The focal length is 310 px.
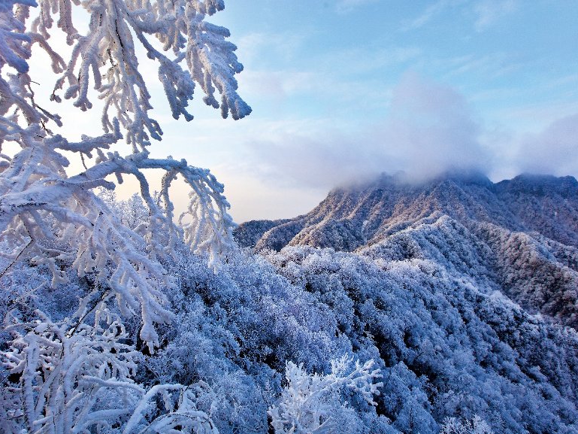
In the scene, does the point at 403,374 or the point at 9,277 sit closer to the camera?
the point at 9,277

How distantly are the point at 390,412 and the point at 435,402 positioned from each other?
333 centimetres

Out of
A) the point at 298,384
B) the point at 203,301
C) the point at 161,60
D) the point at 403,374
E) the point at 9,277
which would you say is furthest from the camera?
the point at 403,374

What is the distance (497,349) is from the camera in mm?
21995

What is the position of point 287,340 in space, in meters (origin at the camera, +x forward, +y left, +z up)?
(12.02, 0.05, -4.75)

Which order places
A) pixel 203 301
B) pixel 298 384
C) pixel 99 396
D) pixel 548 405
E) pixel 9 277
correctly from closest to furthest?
1. pixel 99 396
2. pixel 298 384
3. pixel 9 277
4. pixel 203 301
5. pixel 548 405

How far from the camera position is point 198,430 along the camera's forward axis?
320 cm

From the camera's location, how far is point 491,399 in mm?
15787

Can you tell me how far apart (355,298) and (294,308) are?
5.78m

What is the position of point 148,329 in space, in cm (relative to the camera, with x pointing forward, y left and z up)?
(232, 103, -82)

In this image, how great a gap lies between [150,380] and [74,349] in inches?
240

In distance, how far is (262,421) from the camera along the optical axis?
7957 mm

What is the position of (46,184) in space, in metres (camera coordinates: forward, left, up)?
(2.44, 1.86, 0.25)

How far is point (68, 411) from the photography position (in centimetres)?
274

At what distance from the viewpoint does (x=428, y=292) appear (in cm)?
2310

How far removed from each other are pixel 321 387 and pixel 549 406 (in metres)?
20.1

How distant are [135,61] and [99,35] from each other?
0.33m

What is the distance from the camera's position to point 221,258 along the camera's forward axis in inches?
145

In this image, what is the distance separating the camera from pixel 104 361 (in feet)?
14.0

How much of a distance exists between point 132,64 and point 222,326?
9.37m

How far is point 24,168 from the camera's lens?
2.31 m

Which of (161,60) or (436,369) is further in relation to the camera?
(436,369)

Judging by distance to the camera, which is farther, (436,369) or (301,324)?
(436,369)
